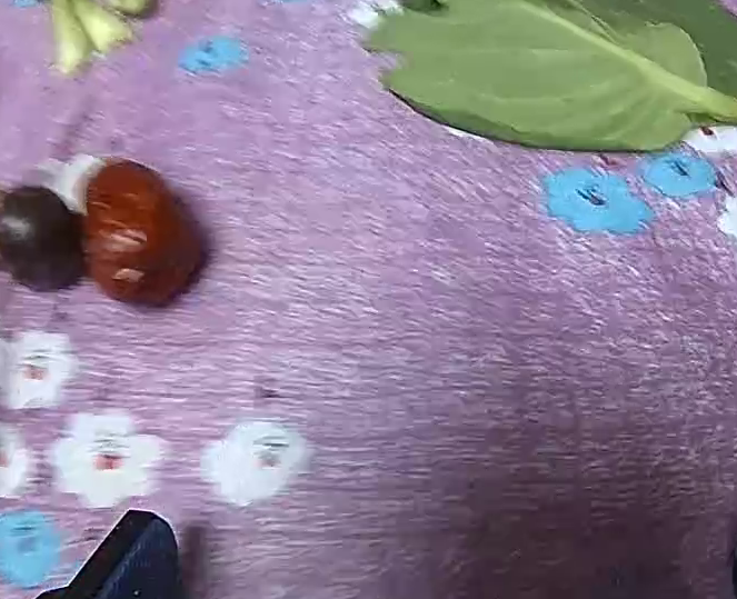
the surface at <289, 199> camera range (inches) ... 6.8
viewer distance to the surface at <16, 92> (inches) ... 9.1
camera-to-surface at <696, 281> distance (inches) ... 5.6
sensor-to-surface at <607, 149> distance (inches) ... 6.7
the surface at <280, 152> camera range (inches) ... 7.3
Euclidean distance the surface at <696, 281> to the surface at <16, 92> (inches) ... 9.5
